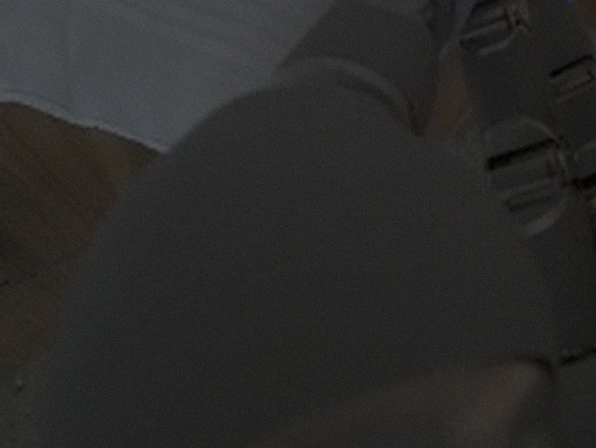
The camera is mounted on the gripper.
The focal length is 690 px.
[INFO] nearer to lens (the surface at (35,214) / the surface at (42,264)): the surface at (35,214)
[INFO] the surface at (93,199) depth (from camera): 0.47 meters
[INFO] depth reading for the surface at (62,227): 0.49 meters
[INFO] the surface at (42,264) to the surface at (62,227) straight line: 0.05 meters
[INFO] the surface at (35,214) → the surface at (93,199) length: 0.03 meters
